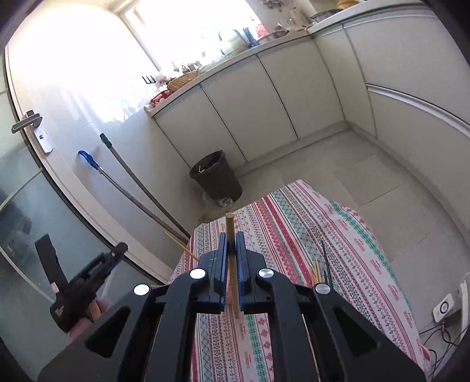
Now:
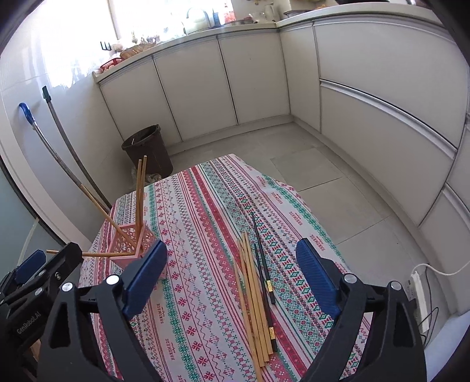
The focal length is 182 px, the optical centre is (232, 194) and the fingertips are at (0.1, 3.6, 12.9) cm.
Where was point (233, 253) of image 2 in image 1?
[306, 280]
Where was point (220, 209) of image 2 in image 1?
[294, 240]
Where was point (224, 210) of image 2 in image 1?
[297, 240]
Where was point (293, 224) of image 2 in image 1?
[357, 251]
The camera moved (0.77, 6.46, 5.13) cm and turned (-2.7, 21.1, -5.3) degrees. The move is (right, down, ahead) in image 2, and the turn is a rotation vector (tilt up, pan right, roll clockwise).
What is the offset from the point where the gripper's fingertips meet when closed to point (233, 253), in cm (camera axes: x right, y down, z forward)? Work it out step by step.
Same point in image 1: (306, 280)
Lens distortion: too large to triangulate
Estimated depth: about 32.4 cm
Right of the camera: about 0.2 cm
Down from the camera: about 11.1 cm
Offset = (right, down, depth) - fingertips = (0.2, 11.1, 32.4) - (0.1, 3.6, 12.9) = (0.1, 7.5, 19.5) cm
Between the fingers? no
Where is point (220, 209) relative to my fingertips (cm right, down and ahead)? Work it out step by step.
Same point in image 1: (294, 240)
Lens distortion: too large to triangulate
Estimated depth: about 39.6 cm
Right of the camera: about -2.5 cm
Down from the camera: about 3.4 cm
Offset = (right, down, depth) - fingertips = (-2.5, 3.4, 39.6) - (0.1, 3.6, 12.9) = (-2.6, -0.2, 26.7) cm
Between the fingers? no
